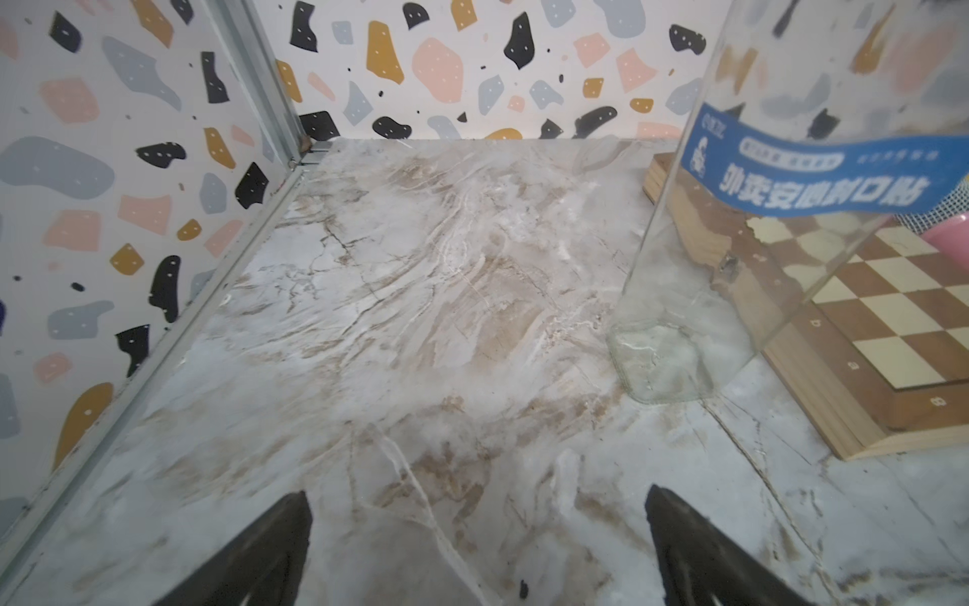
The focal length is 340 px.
Prompt: The blue label at 818,178 is on the left or the right of the end effector?
Response: right

Prompt: Looking at this photo, what's the depth of the blue label at 818,178 (inches)? Roughly is fine. Digits only.
Response: 4

